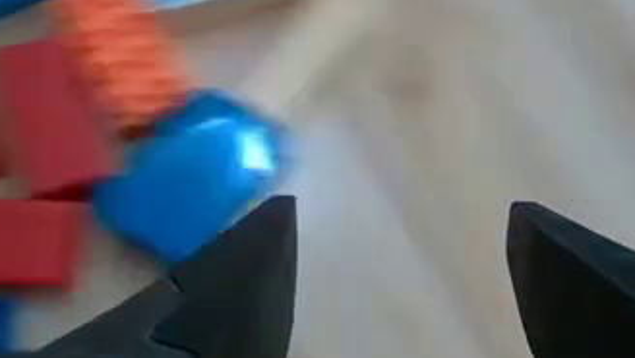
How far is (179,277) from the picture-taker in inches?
3.00

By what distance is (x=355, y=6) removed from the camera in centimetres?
28.8

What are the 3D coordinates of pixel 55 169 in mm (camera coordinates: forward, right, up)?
(232, -95, 4)

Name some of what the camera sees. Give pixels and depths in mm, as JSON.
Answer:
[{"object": "blue block", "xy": [186, 177], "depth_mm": 239}]

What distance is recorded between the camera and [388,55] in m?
0.303

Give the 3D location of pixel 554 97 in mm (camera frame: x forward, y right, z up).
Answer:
(315, 123, 42)

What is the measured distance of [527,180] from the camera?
11.85 inches

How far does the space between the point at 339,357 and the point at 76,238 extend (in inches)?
4.48

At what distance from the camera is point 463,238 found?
288 millimetres

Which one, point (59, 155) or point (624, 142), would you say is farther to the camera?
point (624, 142)

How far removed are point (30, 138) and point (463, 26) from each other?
208 mm

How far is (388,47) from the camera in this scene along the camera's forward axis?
0.304 m

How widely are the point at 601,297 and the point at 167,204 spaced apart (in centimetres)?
18.4

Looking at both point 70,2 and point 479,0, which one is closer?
point 70,2

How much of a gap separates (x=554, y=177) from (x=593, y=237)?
229 millimetres

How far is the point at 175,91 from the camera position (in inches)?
10.11

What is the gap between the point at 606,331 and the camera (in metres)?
0.074

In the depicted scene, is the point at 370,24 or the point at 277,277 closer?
the point at 277,277
